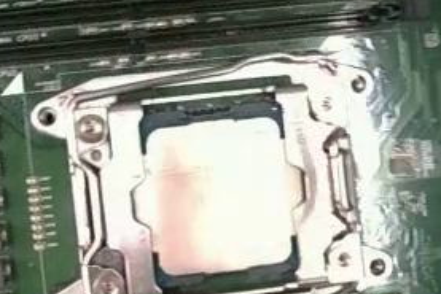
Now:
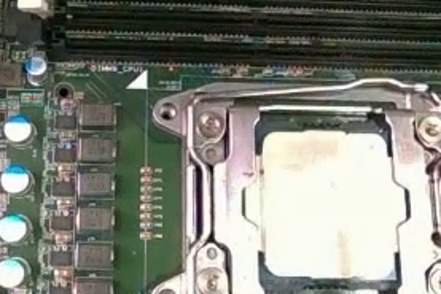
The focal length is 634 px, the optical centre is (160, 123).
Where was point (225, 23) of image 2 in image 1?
[97, 11]
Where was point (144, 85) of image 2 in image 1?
[19, 89]
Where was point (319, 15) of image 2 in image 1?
out of view
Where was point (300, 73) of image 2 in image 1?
[186, 55]
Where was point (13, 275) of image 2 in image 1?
out of view
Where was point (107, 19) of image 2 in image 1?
out of view
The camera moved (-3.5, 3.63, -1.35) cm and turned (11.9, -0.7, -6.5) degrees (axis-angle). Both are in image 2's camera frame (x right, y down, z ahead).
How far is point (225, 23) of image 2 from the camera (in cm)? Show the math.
In image 1: (97, 11)
Lens distortion: small
Corrected for the turn = (97, 11) rotated by (-11.9, 0.7, 6.5) degrees = (111, 138)
Parallax in y = 138 − 23 = 115 px
Pixels from centre = 138 − 123 = 15 px
Depth = (focal length × move down − pixels from centre × move ahead) / parallax = (634 × 3.63 − 15 × (-1.35)) / 115 = (2301.42 − (-20.25)) / 115 = 2321.67 / 115 = 20.2 cm
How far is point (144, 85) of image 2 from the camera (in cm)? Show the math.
In image 1: (19, 89)
Lens distortion: small
Corrected for the turn = (19, 89) rotated by (-11.9, 0.7, 6.5) degrees = (23, 206)
Parallax in x = 23 − 144 = -121 px
Pixels from centre = 23 − 160 = -137 px
Depth = (focal length × move right − pixels from centre × move ahead) / parallax = (634 × (-3.5) − (-137) × (-1.35)) / (-121) = (-2219 − 184.95) / (-121) = -2403.95 / (-121) = 19.9 cm
